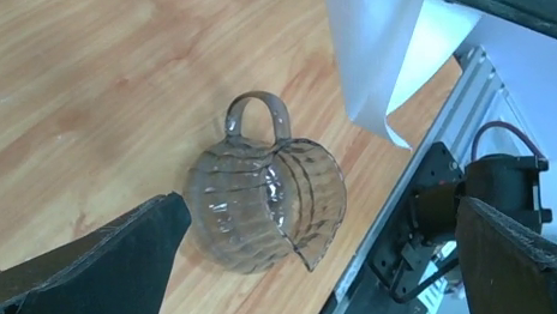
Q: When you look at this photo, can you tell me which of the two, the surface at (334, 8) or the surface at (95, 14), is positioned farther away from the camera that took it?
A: the surface at (95, 14)
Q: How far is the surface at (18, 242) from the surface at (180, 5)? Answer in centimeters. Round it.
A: 22 centimeters
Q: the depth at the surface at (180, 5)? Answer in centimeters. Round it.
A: 44 centimeters
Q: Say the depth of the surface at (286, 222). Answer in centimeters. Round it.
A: 41 centimeters
